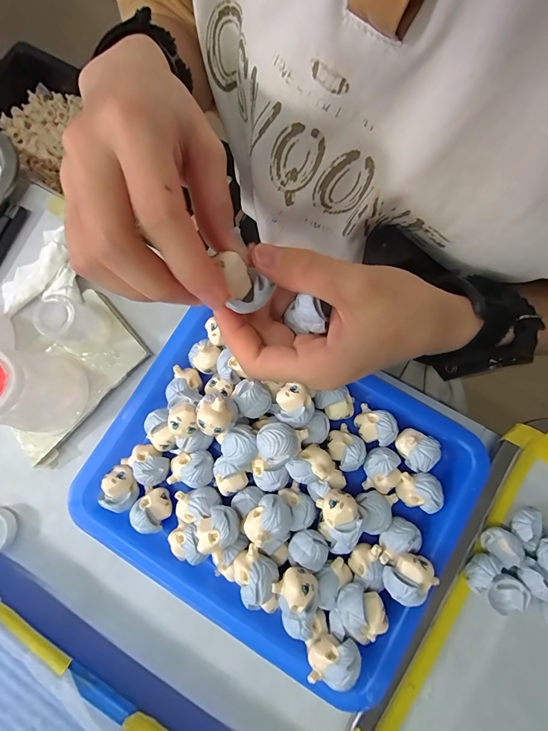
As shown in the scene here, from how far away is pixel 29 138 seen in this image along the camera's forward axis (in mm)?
588

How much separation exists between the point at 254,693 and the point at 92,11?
2198mm

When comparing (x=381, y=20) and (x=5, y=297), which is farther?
(x=5, y=297)

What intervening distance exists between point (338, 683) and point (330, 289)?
0.203 meters

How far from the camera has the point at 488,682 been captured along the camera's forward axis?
0.224m

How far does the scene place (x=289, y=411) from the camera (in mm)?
215

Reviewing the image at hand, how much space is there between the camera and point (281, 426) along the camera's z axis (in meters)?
0.207

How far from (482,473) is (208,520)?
17.0 centimetres

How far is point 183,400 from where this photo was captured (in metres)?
0.221

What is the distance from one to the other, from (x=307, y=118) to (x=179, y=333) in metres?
0.146

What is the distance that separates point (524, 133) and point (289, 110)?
0.111 metres

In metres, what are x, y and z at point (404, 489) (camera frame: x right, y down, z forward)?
(0.082, 0.078, 0.226)

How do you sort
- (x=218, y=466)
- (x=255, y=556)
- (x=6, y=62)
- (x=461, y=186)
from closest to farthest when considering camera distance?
(x=461, y=186) → (x=255, y=556) → (x=218, y=466) → (x=6, y=62)

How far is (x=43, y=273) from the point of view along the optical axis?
0.263 m

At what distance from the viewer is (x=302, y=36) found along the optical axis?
16.4cm

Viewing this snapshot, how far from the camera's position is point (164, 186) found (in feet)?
0.431

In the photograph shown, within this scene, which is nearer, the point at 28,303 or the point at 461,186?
the point at 461,186

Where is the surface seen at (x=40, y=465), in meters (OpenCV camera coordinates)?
(-0.159, 0.068, 0.245)

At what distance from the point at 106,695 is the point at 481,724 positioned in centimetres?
22.7

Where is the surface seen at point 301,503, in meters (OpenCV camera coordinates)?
(0.017, 0.085, 0.222)

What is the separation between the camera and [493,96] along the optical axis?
0.142 metres

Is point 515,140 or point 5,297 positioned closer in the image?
point 515,140

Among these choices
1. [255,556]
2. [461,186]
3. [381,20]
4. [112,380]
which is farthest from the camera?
[112,380]
